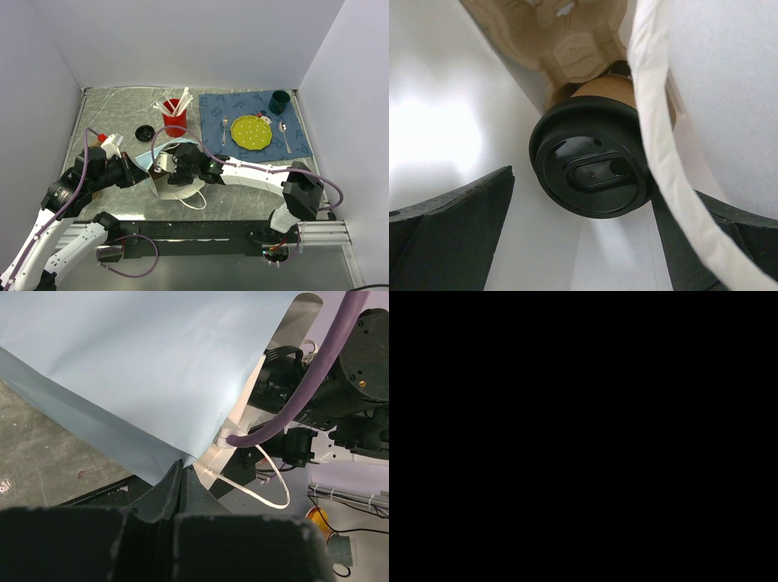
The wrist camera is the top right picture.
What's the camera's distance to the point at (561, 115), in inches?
The camera is separated from the point at (561, 115) by 5.2 inches.

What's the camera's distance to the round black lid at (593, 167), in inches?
The camera is separated from the round black lid at (593, 167) by 5.3 inches.

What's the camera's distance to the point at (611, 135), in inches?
The camera is separated from the point at (611, 135) by 4.8 inches.

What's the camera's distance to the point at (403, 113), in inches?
The camera is separated from the point at (403, 113) by 7.3 inches.

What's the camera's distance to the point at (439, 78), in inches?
The camera is separated from the point at (439, 78) by 7.6 inches.

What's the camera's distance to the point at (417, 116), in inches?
The camera is separated from the point at (417, 116) by 7.5 inches.

